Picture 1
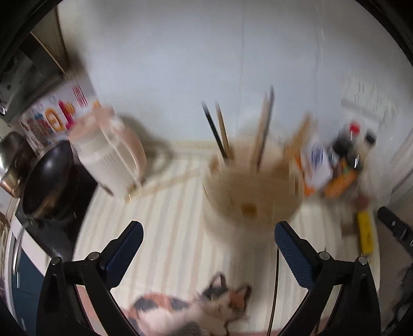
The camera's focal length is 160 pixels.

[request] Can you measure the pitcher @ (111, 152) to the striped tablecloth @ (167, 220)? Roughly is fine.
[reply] Around 21 centimetres.
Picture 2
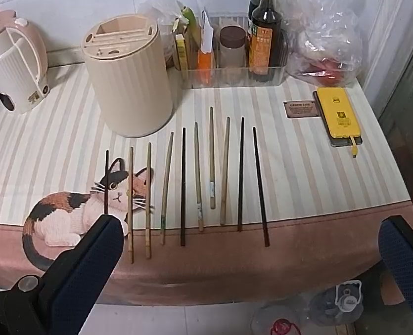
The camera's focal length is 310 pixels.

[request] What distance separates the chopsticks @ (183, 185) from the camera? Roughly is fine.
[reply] Around 56 centimetres.
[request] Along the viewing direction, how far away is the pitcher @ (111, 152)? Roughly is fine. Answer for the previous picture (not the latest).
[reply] Around 30 centimetres.
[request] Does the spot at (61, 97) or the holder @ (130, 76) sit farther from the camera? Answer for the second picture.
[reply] The spot at (61, 97).
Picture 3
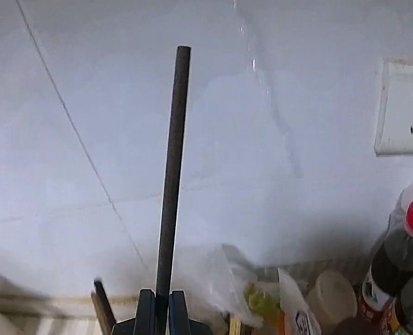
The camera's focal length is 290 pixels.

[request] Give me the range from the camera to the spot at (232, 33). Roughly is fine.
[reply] Around 19 centimetres.
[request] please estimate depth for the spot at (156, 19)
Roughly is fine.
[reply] Around 18 centimetres.
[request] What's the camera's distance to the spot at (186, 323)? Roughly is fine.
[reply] Around 9 centimetres.
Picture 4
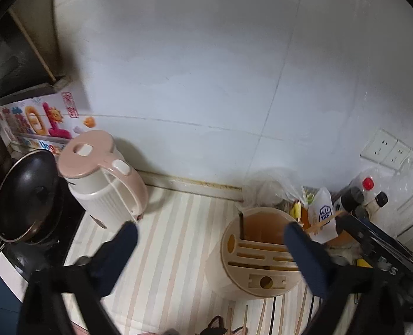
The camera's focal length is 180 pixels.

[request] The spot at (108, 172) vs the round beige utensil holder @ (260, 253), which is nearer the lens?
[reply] The round beige utensil holder @ (260, 253).
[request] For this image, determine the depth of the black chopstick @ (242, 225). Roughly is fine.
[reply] Around 25 centimetres.
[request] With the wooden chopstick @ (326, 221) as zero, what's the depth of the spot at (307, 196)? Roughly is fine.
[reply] Around 5 centimetres.
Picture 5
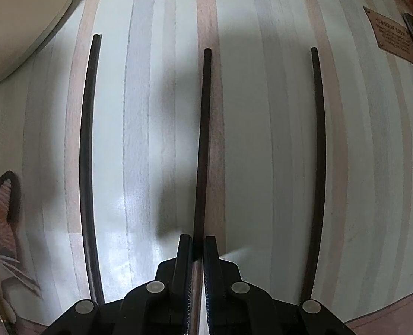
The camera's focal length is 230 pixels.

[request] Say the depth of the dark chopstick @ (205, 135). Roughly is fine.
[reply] Around 13 centimetres.
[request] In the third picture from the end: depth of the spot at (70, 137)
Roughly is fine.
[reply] Around 23 centimetres.
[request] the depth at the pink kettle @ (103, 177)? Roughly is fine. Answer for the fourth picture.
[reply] Around 29 centimetres.
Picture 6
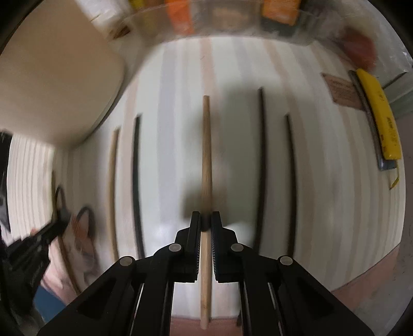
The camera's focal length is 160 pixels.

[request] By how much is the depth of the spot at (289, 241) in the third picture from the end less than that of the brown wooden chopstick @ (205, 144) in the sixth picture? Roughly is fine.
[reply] 4 centimetres.
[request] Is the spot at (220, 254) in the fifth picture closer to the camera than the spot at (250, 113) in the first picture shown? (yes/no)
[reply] Yes.
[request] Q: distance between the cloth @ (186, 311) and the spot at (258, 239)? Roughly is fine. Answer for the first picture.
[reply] Around 23 centimetres.
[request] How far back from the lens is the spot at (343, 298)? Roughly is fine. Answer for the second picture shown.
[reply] Around 89 centimetres.
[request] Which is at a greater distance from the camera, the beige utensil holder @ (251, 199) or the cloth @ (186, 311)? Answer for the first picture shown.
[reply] The cloth.
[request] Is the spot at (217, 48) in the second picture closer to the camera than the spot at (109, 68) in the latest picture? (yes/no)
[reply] No.
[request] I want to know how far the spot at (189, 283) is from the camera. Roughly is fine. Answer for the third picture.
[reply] Around 27 centimetres.
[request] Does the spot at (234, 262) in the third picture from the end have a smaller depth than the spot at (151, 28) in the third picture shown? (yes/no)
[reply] No.
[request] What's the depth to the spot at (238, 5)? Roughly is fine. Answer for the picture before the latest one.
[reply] Around 13 centimetres.
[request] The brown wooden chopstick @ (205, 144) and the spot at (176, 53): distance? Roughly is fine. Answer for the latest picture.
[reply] Around 12 centimetres.
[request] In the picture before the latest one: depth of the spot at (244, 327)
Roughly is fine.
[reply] Around 6 centimetres.
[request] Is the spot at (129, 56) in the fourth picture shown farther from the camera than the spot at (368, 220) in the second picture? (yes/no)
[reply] No.
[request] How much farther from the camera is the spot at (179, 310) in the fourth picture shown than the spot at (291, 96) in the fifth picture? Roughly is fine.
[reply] 18 centimetres.
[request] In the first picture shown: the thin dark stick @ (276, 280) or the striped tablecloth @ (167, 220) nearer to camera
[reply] The thin dark stick.
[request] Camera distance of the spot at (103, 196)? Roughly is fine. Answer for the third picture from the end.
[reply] Around 31 centimetres.
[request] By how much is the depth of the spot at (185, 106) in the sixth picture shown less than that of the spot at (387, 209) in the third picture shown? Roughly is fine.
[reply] 14 centimetres.
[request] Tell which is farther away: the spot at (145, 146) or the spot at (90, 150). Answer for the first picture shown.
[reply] The spot at (145, 146).
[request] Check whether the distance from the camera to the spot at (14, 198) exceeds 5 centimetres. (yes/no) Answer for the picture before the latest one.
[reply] Yes.
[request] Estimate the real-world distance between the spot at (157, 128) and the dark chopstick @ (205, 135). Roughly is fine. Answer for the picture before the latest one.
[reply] Around 3 centimetres.
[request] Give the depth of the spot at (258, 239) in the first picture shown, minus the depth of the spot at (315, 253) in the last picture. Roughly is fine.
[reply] 8 centimetres.
